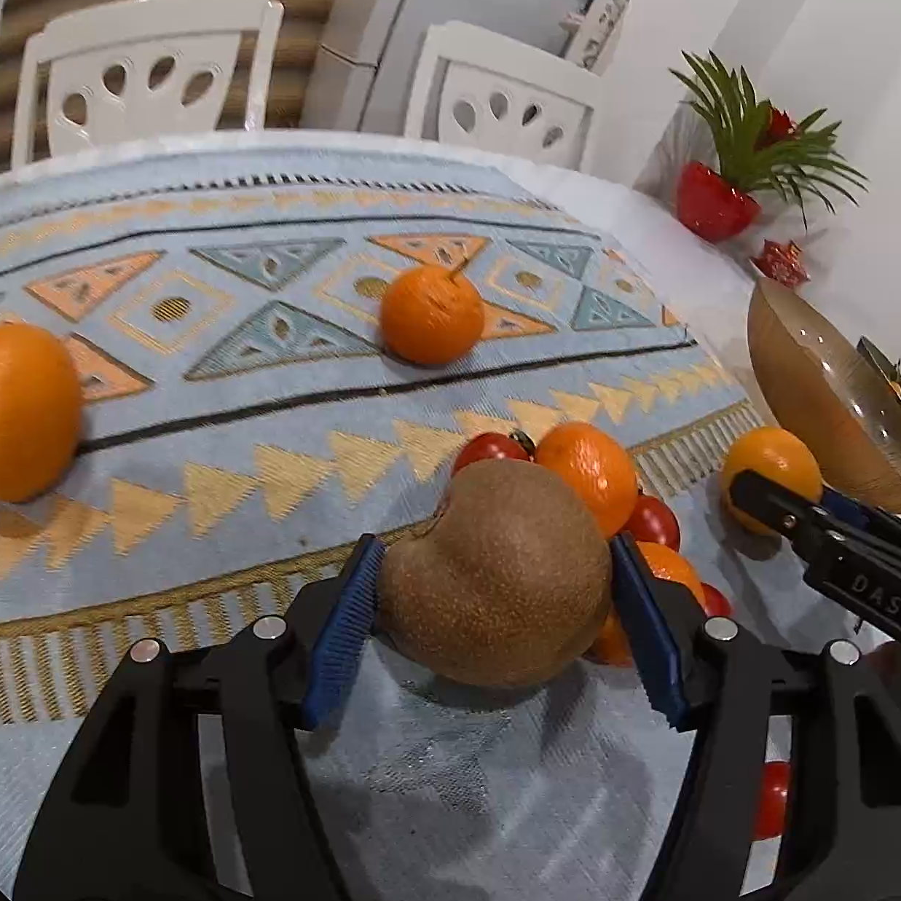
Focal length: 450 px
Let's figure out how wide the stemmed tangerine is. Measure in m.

about 0.046 m

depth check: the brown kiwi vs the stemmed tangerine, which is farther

the stemmed tangerine

